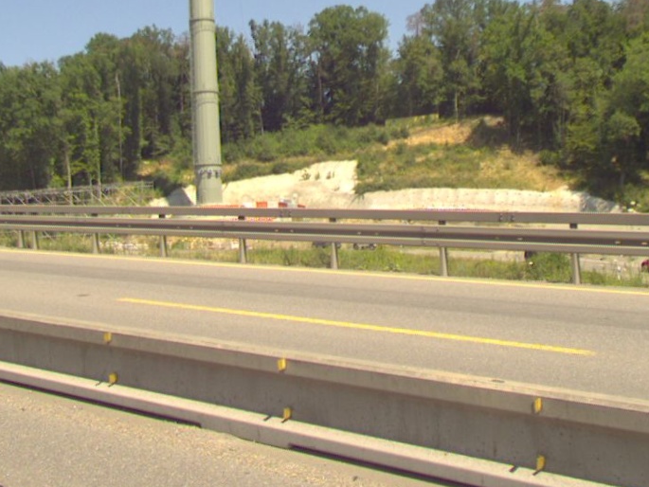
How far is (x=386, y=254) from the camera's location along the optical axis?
15931 mm

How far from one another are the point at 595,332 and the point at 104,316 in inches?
195

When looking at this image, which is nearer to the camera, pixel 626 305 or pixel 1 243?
pixel 626 305

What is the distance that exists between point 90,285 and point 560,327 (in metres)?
6.79

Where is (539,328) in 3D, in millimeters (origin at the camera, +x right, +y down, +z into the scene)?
(1971, 750, 9030)

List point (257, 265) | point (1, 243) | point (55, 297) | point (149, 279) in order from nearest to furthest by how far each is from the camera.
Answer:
point (55, 297)
point (149, 279)
point (257, 265)
point (1, 243)

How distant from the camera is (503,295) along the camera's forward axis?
11543 mm

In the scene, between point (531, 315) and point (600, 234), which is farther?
point (600, 234)

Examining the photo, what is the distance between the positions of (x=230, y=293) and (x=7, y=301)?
2749 millimetres

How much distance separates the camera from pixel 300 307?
10695 mm

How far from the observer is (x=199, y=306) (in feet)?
35.8

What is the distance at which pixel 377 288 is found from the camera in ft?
40.1

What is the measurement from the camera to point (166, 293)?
12246 mm

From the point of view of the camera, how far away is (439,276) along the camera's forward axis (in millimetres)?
14033

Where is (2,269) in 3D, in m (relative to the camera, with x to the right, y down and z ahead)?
(-5.47, 0.43, 15.70)

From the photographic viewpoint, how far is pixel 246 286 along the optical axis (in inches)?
501

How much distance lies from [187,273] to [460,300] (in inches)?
196

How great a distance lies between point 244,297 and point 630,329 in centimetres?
469

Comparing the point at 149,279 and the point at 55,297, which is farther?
the point at 149,279

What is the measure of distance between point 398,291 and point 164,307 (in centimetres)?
299

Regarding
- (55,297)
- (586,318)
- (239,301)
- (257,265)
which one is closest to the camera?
(586,318)

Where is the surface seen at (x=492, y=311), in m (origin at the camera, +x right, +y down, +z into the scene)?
(1.73, 0.67, 10.13)

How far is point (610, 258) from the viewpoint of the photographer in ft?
43.4
